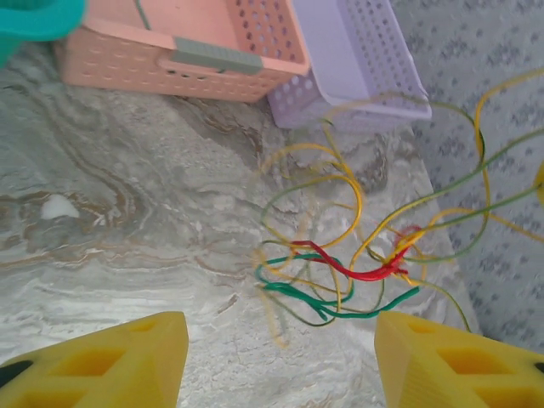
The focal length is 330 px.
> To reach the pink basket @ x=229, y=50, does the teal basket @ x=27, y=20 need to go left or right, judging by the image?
right
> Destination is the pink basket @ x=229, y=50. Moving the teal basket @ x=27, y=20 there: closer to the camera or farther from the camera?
farther
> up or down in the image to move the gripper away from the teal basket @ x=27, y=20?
down
